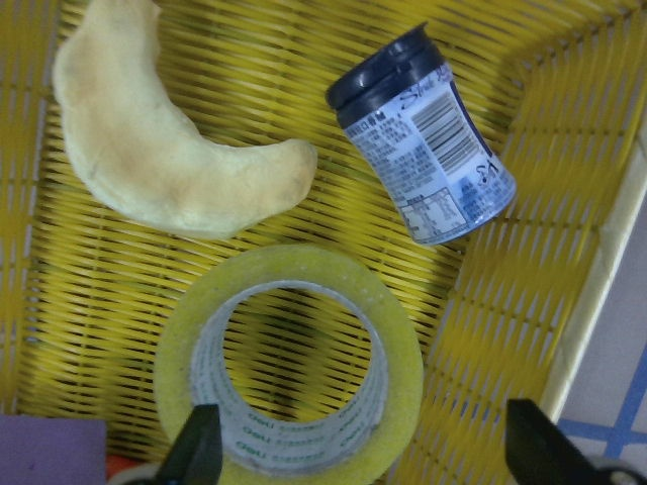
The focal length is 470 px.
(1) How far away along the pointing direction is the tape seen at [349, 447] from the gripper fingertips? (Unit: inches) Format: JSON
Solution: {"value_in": 1.4}
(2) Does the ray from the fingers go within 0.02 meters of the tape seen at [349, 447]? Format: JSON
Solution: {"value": false}
